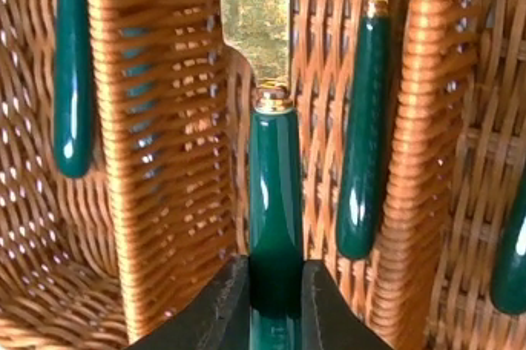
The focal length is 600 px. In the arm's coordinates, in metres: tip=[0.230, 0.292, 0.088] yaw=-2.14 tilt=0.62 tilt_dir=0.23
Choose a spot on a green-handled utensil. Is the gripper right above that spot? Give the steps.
Green-handled utensil: at (273, 184)
Where the gripper would land: (276, 272)
Offset right in the picture ~ 0.002 m
Offset up in the picture ~ 0.026 m
Picture right, in the arm's axes = (cos(yaw), sin(yaw)) = (cos(-2.14), sin(-2.14)) = (-0.539, -0.842)
Picture up, in the arm's axes = (-sin(yaw), cos(yaw)) = (0.842, -0.539)
Move = offset right * picture right + offset up * picture up = 0.002 * (-0.539, -0.842) + 0.026 * (0.842, -0.539) = (0.021, -0.016) m
New position = tip + move = (0.230, 0.292) + (0.021, -0.016) = (0.251, 0.276) m
Length of the move = sqrt(0.021**2 + (-0.016)**2) = 0.026 m
Lined up (within 0.02 m)? 0.026 >= 0.02, so no
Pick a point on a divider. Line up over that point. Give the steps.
Divider: at (158, 62)
Where the gripper would land: (276, 272)
Offset right in the picture ~ -0.058 m
Offset up in the picture ~ 0.039 m
Picture right, in the arm's axes = (cos(yaw), sin(yaw)) = (cos(-2.14), sin(-2.14)) = (-0.539, -0.842)
Picture up, in the arm's axes = (-sin(yaw), cos(yaw)) = (0.842, -0.539)
Move = offset right * picture right + offset up * picture up = -0.058 * (-0.539, -0.842) + 0.039 * (0.842, -0.539) = (0.064, 0.028) m
New position = tip + move = (0.230, 0.292) + (0.064, 0.028) = (0.294, 0.320) m
Length of the move = sqrt(0.064**2 + 0.028**2) = 0.070 m
Lined up to begin with (within 0.02 m)? 0.070 >= 0.02, so no
